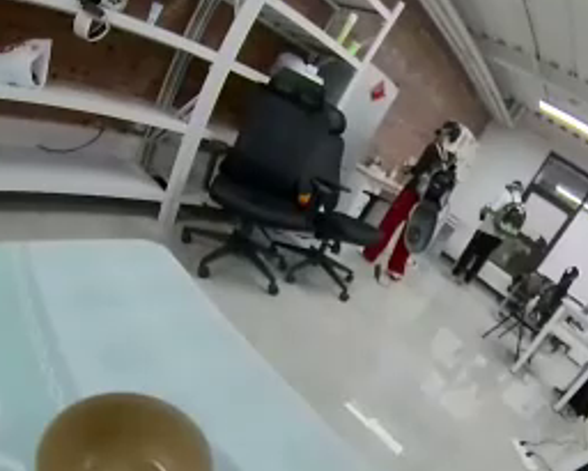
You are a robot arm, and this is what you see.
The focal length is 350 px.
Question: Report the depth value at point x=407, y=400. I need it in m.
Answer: 1.5 m.

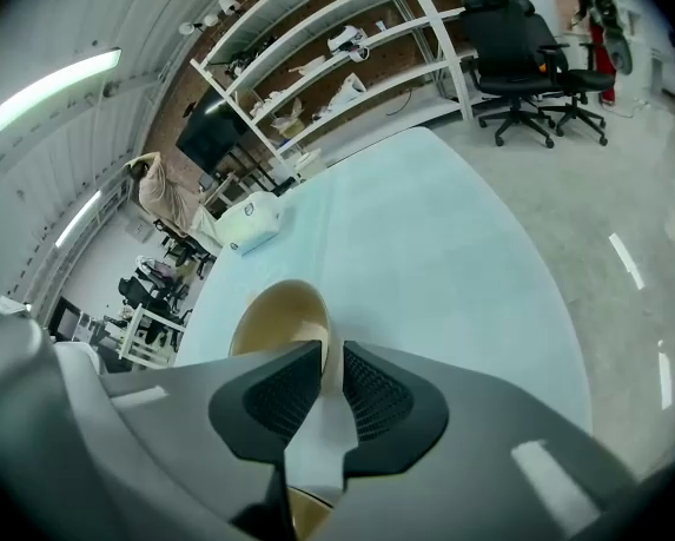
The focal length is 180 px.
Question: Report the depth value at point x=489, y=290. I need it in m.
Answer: 0.1 m.

